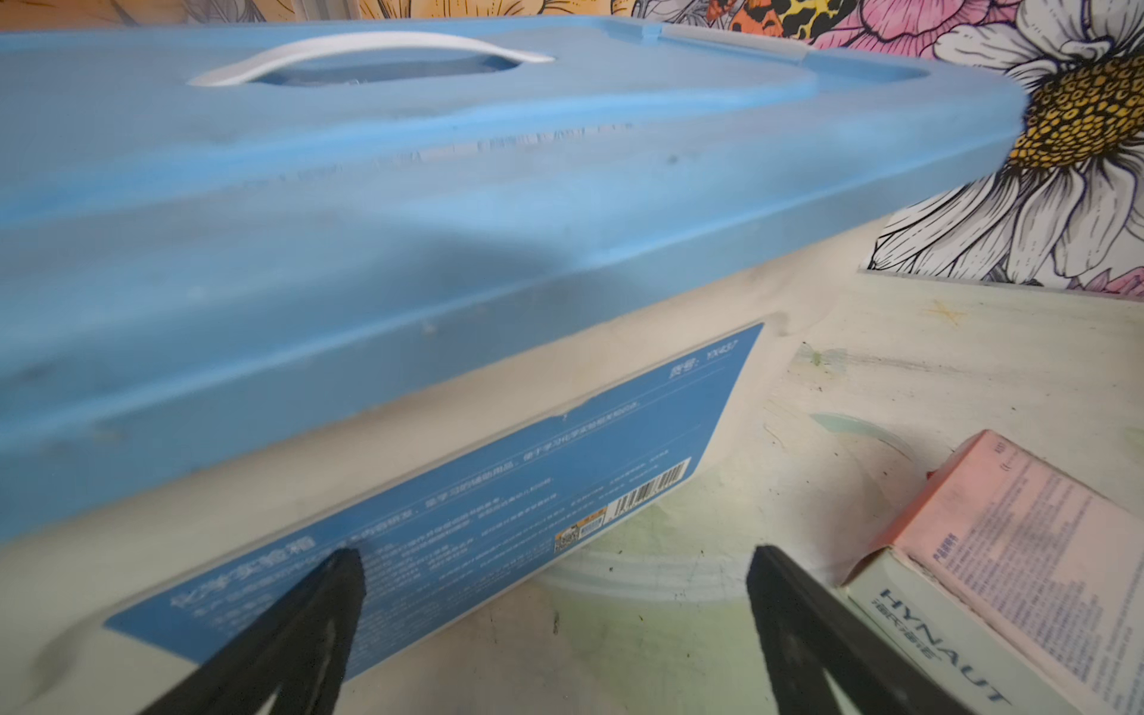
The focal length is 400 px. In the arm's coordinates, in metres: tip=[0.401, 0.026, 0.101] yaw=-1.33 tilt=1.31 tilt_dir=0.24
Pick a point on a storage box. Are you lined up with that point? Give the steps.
Storage box: at (998, 584)
Going straight down, the gripper lands at: (556, 677)
Offset right in the picture ~ 0.164 m
Offset up in the picture ~ 0.018 m
Picture right, in the arm's axes = (cos(yaw), sin(yaw)) = (cos(-1.33), sin(-1.33)) = (0.238, -0.971)
Picture up, in the arm's axes = (-sin(yaw), cos(yaw)) = (0.971, 0.238)
Move = offset right * picture right + offset up * picture up = 0.164 * (0.238, -0.971) + 0.018 * (0.971, 0.238) = (0.057, -0.155) m
Goal = tip + move = (0.401, 0.026) + (0.057, -0.155) = (0.458, -0.129) m
Distance to move = sqrt(0.057**2 + (-0.155)**2) = 0.165 m
Lined up (within 0.02 m)? 0.165 >= 0.02, so no
